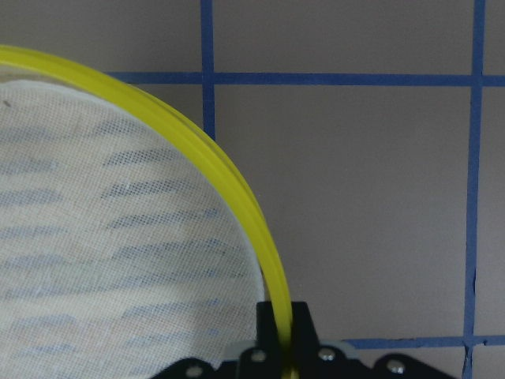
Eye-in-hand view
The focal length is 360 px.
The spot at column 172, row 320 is 0.149 metres above the table.
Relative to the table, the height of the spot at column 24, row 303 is 0.141 metres.
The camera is 0.318 metres above the table.
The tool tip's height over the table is 0.164 metres.
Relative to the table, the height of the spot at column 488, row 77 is 0.000 metres.
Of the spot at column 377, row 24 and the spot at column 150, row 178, the spot at column 377, row 24 is lower.
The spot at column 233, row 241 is 0.160 metres above the table.
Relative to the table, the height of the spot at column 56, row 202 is 0.147 metres.
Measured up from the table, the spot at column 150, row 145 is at 0.158 metres.
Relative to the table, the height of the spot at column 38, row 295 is 0.141 metres.
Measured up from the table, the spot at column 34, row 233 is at 0.144 metres.
